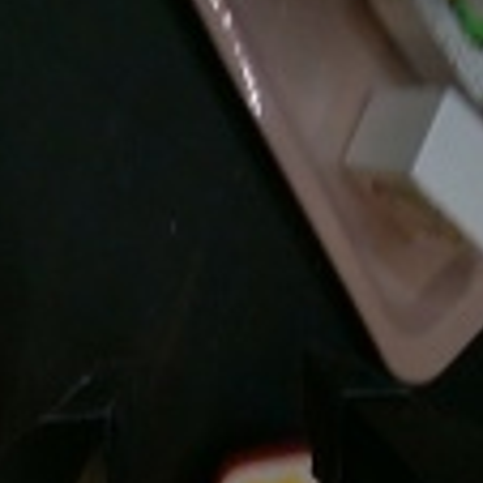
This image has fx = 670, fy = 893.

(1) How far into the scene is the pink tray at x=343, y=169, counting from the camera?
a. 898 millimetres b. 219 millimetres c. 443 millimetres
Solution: b.
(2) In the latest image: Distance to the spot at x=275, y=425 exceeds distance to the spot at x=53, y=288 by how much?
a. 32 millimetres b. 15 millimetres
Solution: a.
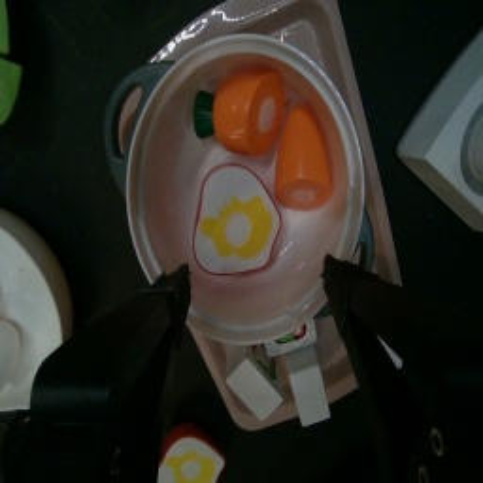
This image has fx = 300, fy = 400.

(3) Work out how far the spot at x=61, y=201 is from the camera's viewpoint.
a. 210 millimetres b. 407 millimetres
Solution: a.
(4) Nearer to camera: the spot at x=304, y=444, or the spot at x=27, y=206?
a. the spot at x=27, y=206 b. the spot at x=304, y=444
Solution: a.
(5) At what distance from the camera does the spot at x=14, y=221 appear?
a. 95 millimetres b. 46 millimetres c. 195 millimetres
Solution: c.
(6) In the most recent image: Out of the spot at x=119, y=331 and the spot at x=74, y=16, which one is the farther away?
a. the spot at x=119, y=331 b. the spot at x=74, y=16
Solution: b.
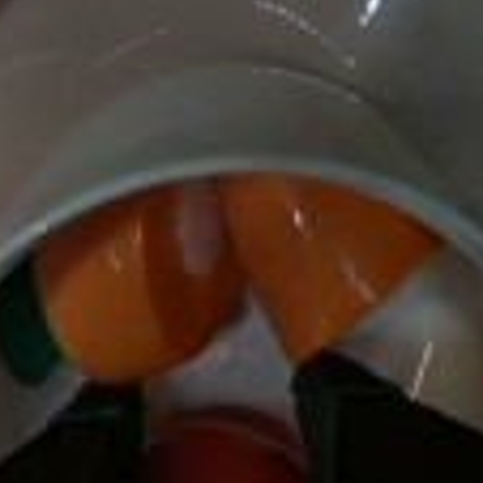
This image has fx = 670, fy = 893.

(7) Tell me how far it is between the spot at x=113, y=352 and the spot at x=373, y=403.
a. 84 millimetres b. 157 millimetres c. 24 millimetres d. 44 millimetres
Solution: d.
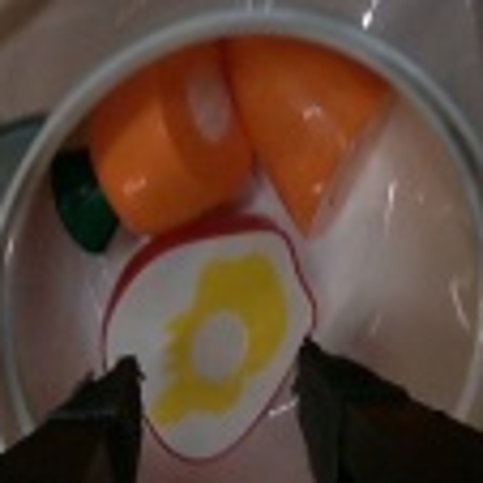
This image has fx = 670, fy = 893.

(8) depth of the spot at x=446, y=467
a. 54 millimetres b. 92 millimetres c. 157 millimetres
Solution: b.
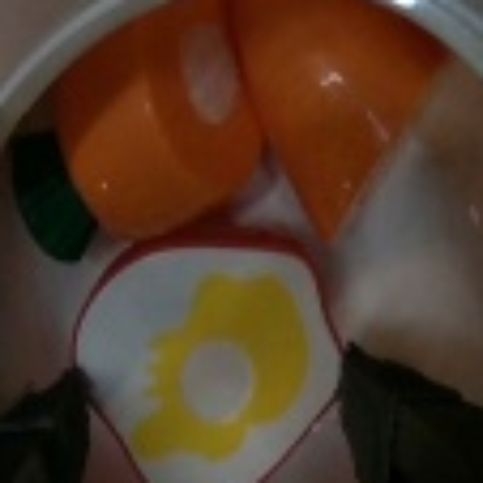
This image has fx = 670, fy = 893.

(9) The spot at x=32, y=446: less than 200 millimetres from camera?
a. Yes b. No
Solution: a.
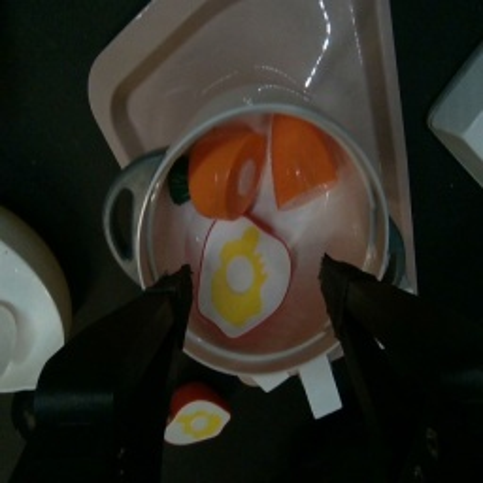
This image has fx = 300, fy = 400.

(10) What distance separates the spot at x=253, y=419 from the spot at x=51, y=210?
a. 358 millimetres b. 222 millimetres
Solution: b.
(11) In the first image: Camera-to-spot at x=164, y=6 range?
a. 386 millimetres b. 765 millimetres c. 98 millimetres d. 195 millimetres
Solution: d.
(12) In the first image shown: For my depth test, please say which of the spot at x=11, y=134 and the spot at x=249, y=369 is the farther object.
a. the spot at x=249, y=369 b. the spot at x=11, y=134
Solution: a.
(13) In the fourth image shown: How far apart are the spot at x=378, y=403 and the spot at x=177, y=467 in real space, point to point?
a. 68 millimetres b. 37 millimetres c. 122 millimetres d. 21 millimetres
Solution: a.
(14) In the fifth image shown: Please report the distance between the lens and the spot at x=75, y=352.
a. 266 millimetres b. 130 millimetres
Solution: b.
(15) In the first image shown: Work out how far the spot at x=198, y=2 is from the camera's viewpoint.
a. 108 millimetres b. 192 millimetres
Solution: b.
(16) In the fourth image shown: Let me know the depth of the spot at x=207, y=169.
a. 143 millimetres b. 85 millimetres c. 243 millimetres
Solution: a.
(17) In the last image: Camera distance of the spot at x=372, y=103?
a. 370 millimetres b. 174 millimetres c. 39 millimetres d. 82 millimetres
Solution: b.
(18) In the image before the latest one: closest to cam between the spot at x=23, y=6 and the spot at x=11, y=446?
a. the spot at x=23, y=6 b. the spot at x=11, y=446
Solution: b.
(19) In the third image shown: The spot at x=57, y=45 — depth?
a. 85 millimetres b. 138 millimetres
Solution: b.
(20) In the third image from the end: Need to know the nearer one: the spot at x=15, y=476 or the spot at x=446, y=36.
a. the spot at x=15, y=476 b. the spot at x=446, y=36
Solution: a.
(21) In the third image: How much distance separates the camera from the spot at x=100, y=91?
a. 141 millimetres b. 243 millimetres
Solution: a.
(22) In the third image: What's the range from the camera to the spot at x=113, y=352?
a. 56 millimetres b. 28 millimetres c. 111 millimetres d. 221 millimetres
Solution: c.
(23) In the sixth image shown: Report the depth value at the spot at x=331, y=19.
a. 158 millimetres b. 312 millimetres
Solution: a.
